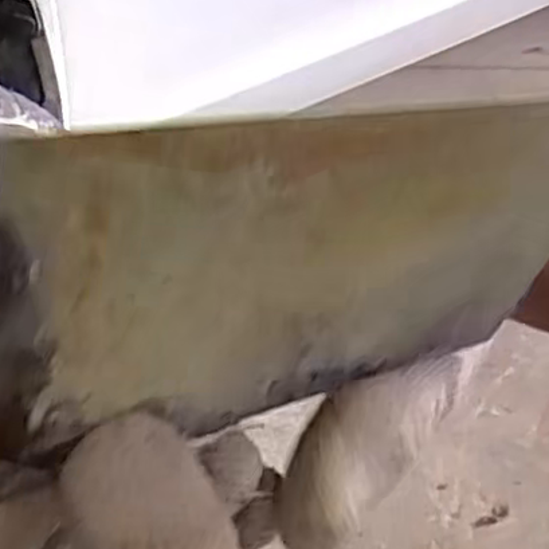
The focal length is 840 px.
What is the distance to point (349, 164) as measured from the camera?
0.484ft

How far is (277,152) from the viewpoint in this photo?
0.137 meters

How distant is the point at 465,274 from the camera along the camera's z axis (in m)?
0.191

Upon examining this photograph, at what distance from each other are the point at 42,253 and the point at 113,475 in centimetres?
4.7

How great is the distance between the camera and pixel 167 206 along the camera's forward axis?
5.19 inches

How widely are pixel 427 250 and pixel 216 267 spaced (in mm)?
53

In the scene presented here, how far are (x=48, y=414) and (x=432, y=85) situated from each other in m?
1.817

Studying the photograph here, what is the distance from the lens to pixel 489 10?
122.6cm

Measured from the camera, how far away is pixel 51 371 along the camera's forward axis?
0.474ft

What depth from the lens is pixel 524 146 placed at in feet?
0.565

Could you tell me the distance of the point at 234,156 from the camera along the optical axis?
133mm

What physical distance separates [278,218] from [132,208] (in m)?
0.028

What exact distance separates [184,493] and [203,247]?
45 mm

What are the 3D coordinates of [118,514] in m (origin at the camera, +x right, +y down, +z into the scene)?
(-0.026, 0.040, 0.155)

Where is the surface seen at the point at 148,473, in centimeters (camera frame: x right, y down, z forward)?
(-2.1, 3.4, 15.5)

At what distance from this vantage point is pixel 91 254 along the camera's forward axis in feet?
0.433

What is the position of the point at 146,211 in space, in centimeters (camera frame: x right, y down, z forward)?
(-1.9, -1.0, 13.1)

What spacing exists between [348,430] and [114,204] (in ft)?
0.261
